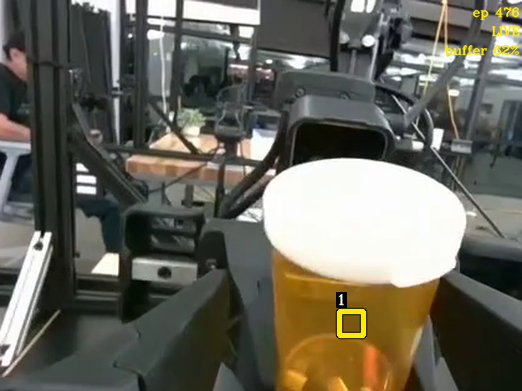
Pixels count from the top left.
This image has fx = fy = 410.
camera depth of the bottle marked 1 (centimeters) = 8.6
